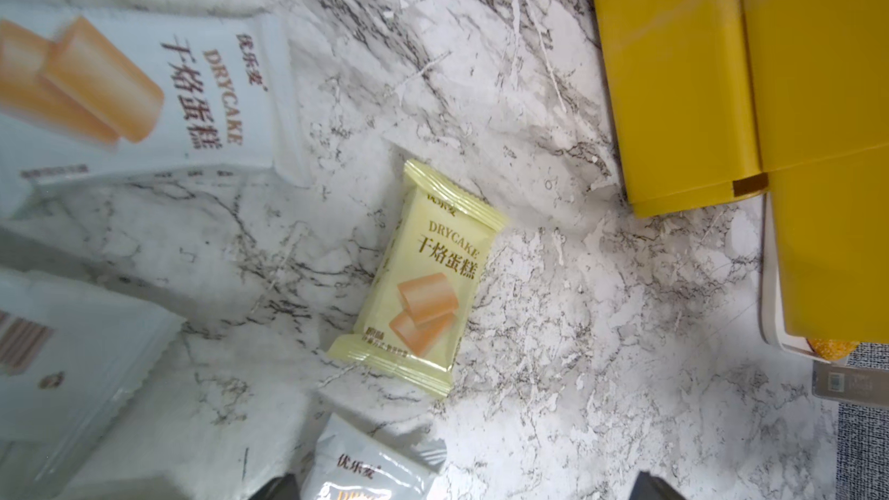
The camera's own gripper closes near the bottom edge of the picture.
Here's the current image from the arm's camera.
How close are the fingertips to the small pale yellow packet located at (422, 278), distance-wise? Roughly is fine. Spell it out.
eight centimetres
